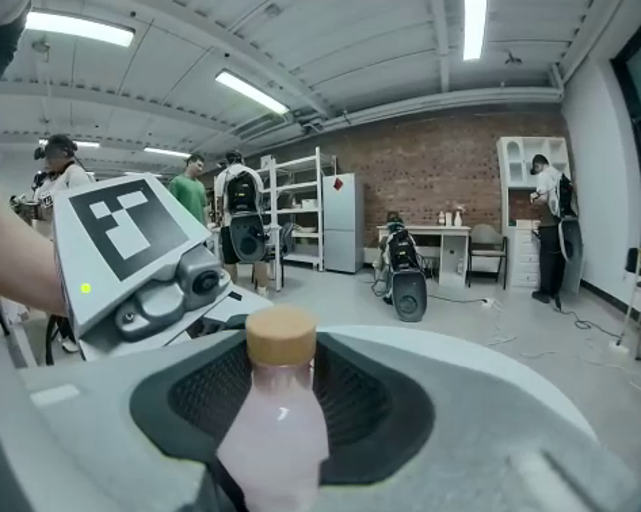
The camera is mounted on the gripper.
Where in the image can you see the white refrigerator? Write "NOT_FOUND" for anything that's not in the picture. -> [340, 222]
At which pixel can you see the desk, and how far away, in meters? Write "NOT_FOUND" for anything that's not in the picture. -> [454, 244], 2.58 meters
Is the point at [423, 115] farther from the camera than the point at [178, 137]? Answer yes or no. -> no
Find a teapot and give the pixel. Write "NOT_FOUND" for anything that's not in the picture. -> NOT_FOUND
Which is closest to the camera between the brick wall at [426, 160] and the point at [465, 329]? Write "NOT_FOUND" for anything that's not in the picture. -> the point at [465, 329]
